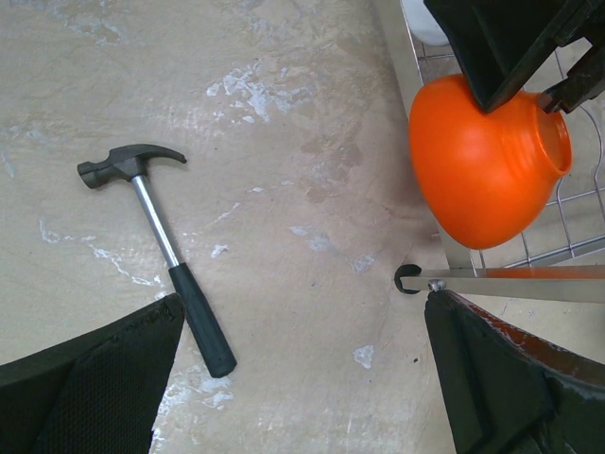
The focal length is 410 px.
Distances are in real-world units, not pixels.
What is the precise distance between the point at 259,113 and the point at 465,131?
15.7 cm

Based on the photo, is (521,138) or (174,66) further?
(174,66)

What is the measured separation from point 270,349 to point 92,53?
0.788 ft

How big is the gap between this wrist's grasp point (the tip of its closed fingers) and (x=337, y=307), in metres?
0.16

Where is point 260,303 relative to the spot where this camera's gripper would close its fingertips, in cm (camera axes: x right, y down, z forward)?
(-3.3, 2.8, 14.6)

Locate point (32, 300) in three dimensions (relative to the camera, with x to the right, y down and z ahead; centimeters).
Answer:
(-17.2, 4.7, 27.1)

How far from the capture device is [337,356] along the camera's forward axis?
0.30 m

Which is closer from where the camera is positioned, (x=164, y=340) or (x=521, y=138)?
(x=164, y=340)

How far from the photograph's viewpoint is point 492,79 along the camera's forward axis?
0.20m

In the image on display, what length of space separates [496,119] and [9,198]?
0.982 feet

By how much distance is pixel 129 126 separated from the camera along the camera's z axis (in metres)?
0.29

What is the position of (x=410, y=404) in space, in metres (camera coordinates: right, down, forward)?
(0.084, 0.137, 0.306)

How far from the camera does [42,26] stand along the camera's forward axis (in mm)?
286

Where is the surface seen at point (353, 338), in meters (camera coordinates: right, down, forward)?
(0.038, 0.084, 0.303)

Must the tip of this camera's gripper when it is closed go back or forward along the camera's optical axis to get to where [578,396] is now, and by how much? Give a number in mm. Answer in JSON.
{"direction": "back", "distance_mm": 85}

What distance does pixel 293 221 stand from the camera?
0.30m

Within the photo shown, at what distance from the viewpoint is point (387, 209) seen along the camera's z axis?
31.6 centimetres

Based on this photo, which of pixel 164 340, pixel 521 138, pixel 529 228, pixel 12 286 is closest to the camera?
pixel 164 340

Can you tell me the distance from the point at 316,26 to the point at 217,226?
0.570 ft

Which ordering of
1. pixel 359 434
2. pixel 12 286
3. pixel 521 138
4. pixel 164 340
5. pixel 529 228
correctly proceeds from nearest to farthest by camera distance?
pixel 164 340, pixel 521 138, pixel 12 286, pixel 359 434, pixel 529 228

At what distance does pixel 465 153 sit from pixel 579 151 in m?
0.23

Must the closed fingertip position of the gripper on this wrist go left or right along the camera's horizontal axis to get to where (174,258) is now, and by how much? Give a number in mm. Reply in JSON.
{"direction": "left", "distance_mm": 88}

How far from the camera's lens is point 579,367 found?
0.08 m

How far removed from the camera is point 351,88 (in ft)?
1.05

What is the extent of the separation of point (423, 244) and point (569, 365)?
0.25 m

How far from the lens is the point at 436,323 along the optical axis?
14.7cm

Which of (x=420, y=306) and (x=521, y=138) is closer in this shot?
(x=521, y=138)
